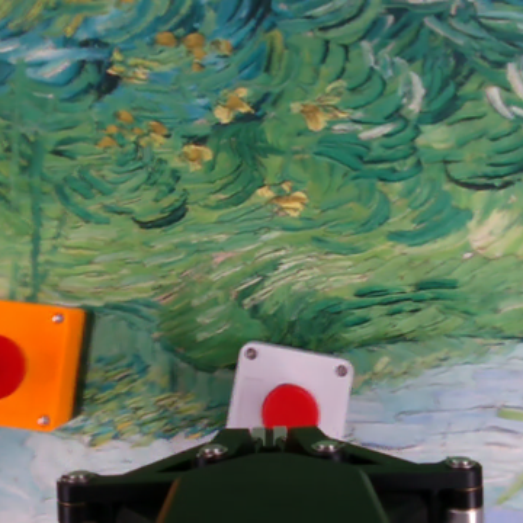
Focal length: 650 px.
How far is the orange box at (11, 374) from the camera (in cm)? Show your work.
Actual size ≈ 7.5 cm
Endpoints: (6, 426), (19, 303)
Size in pixels = √((19 − 6)² + (426 − 303)²) = 124 px
Distance from the camera = focal length × actual size / size in pixels = 650 × 7.5 / 124 = 39.3 cm
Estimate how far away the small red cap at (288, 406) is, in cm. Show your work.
Actual size ≈ 3.1 cm
Endpoints: (263, 406), (317, 406)
Size in pixels = 317 − 263 = 54 px
Distance from the camera = focal length × actual size / size in pixels = 650 × 3.1 / 54 = 37.3 cm
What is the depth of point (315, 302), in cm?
47.7
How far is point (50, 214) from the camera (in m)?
0.480
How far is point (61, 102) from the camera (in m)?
0.489
